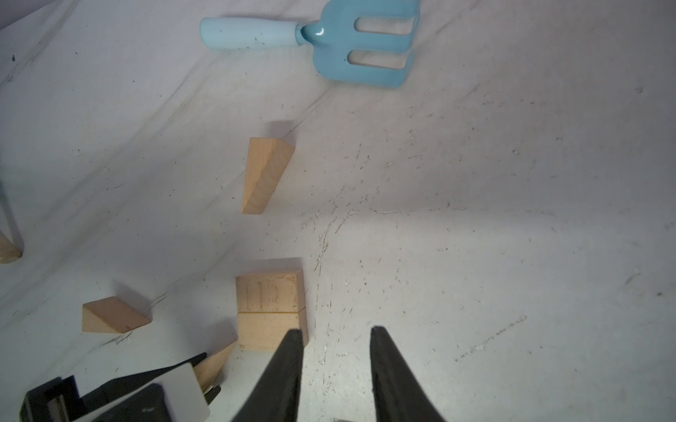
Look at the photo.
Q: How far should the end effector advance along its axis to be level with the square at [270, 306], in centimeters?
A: ~8.4cm
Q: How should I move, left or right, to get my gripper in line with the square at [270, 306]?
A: left
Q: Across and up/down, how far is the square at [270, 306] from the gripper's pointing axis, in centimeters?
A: left: 5.6cm, down: 7.5cm
